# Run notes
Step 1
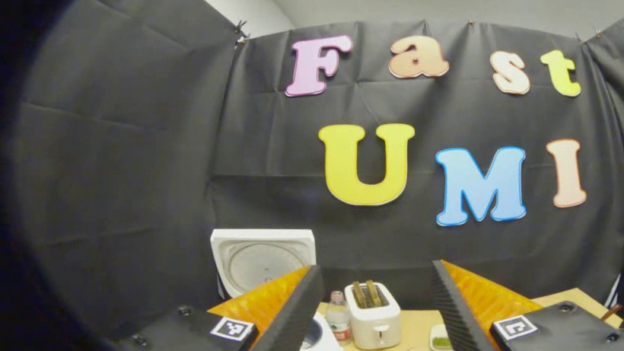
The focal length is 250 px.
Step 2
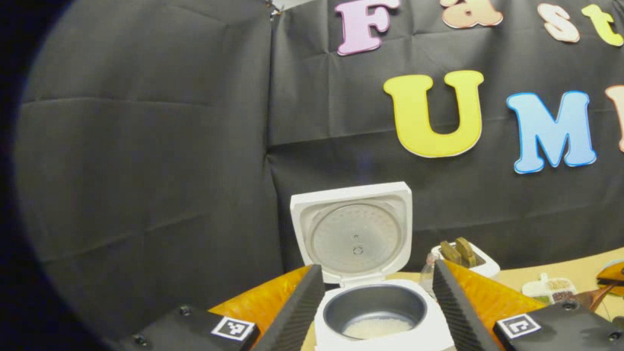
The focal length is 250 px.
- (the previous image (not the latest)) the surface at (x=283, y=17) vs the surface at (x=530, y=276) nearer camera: The surface at (x=530, y=276)
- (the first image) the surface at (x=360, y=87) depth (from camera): 97.3 cm
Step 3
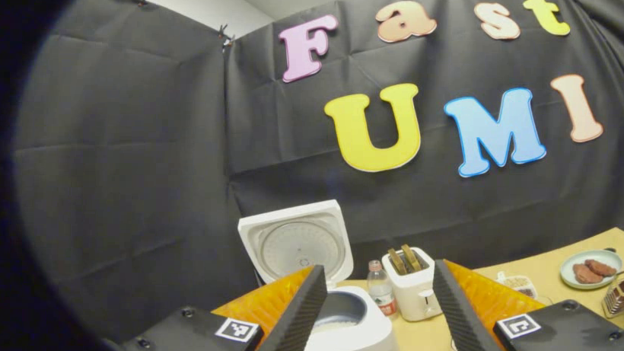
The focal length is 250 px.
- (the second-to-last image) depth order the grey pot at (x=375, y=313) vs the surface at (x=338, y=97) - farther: The surface at (x=338, y=97)
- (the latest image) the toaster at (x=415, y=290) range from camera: 53.7 cm
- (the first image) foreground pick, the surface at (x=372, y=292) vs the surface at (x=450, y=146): The surface at (x=372, y=292)
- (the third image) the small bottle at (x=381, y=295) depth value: 60.4 cm
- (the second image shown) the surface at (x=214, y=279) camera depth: 79.6 cm
